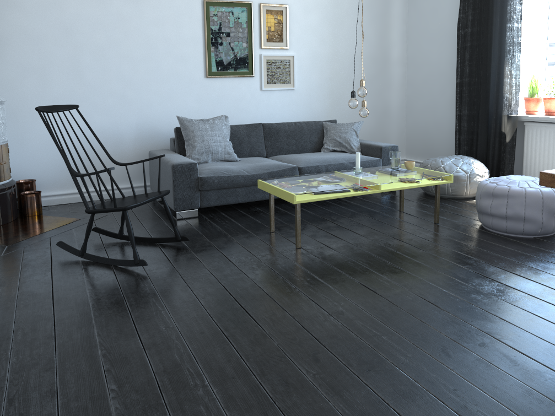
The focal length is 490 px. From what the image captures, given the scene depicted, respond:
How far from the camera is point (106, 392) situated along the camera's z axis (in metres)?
1.88

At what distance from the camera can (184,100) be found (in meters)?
5.07

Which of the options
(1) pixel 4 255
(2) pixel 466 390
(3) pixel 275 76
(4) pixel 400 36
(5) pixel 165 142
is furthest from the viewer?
(4) pixel 400 36

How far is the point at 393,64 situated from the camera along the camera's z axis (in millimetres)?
6130

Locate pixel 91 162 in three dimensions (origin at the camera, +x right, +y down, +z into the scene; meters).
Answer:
(-1.32, -0.32, 3.42)

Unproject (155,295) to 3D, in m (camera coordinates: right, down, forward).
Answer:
(-0.66, 0.47, 2.69)

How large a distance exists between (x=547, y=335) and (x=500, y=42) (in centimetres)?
354

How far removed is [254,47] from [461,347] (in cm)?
408

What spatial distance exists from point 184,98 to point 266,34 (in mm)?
1191

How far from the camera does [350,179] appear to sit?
1071 centimetres

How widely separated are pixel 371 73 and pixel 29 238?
4.30 m

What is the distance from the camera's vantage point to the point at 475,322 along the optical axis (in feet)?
7.67

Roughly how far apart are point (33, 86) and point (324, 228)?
9.87ft

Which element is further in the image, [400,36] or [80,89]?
[400,36]

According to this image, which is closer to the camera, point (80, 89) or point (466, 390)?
point (466, 390)

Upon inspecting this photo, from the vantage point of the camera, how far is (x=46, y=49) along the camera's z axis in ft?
14.5

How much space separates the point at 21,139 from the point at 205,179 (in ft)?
6.14

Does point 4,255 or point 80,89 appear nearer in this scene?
point 4,255

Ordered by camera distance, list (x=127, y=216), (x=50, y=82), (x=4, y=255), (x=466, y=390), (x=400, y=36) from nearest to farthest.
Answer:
(x=466, y=390) < (x=127, y=216) < (x=4, y=255) < (x=50, y=82) < (x=400, y=36)

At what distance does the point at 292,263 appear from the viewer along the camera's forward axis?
3.12m

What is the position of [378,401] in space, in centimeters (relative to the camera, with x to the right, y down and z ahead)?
(35, 68, 180)

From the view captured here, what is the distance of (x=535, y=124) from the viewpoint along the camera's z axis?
4.72m

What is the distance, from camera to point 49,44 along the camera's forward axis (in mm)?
4412
